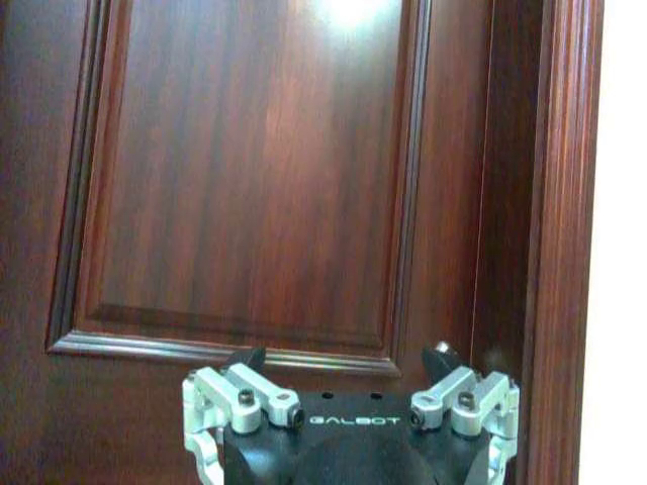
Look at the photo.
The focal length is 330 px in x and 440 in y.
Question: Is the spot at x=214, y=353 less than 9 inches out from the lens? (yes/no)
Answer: No.

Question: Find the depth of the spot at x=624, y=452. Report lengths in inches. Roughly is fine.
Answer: 18

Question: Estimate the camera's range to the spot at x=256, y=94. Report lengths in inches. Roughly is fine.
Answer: 17

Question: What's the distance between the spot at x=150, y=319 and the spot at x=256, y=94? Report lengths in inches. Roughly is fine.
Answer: 10

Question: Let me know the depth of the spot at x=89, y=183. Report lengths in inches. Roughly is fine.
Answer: 15

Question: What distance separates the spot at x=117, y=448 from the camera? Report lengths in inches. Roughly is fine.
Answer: 15

